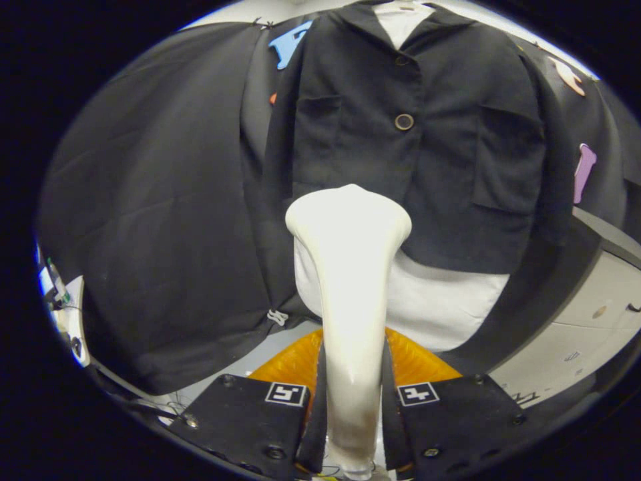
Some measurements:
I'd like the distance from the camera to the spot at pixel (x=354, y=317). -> about 111mm
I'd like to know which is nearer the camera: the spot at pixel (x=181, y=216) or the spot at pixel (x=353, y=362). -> the spot at pixel (x=353, y=362)
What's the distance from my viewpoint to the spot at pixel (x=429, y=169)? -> about 200mm
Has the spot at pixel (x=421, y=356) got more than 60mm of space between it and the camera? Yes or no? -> yes
